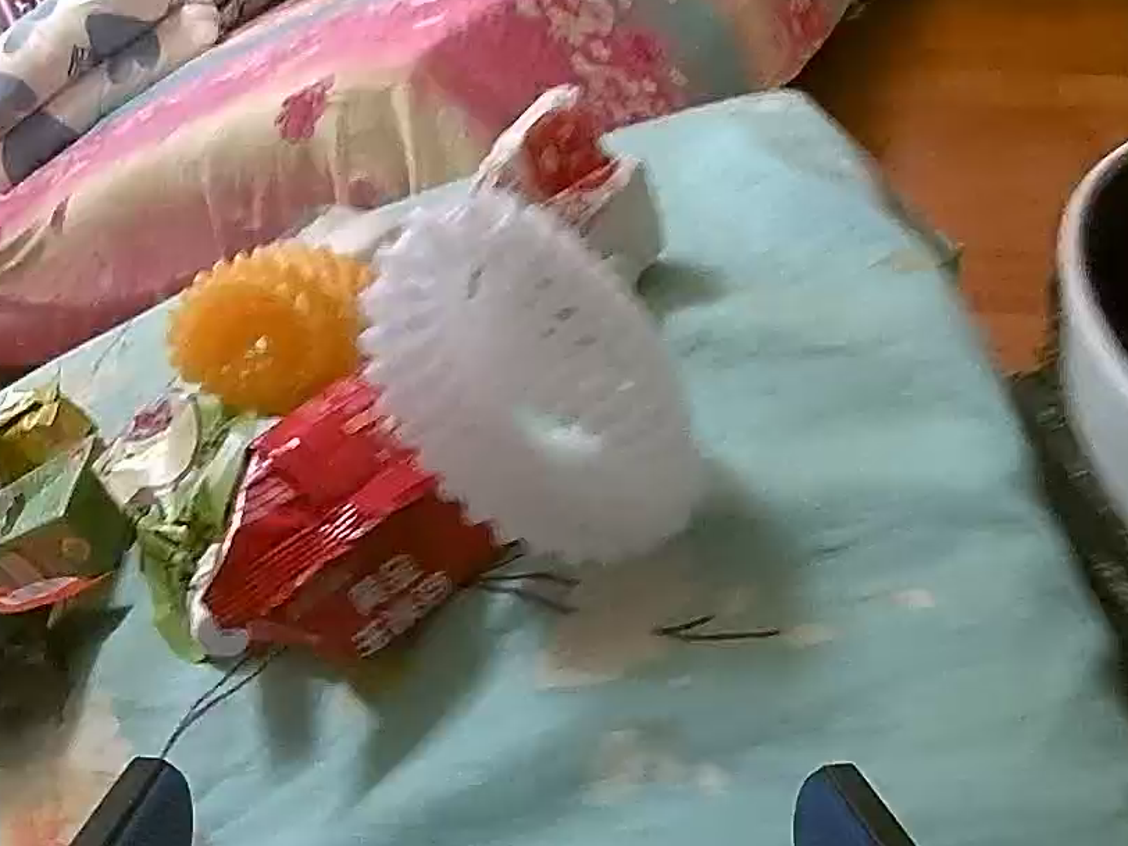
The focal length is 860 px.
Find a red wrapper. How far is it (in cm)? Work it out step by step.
Pixel: (342, 541)
Endpoints: (250, 451), (405, 635)
Span in pixels = √((405 - 250)² + (635 - 451)²) = 241 px
Actual span ≈ 5.3 cm
Distance = focal length × actual span / span in pixels = 860 × 5.3 / 241 = 18.9 cm
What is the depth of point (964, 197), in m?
0.89
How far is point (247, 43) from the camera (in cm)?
113.1
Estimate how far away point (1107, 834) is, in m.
0.10
